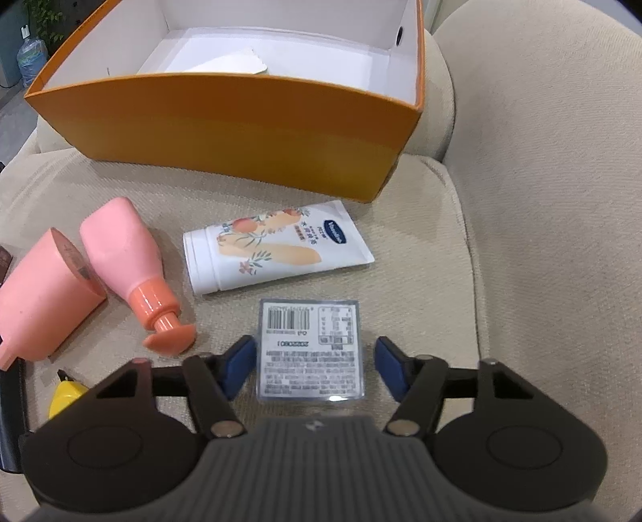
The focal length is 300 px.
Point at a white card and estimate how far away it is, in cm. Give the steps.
Position in the image: (311, 343)
Edges: (260, 349), (361, 351)
Size in the image = √((361 - 260)² + (351 - 349)²) = 101 px
Physical size ≈ 3.8 cm
Distance from the camera = focal length · physical size / size in the image = 300 · 3.8 / 101 = 11.3 cm
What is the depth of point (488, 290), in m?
0.223
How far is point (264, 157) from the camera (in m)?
0.195
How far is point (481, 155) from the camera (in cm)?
25.2
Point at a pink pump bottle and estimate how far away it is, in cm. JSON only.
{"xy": [123, 252], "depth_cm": 14.2}
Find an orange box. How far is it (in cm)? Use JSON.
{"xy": [152, 82], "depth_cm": 12.3}
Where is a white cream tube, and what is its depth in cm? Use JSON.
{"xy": [315, 238], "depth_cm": 18.7}
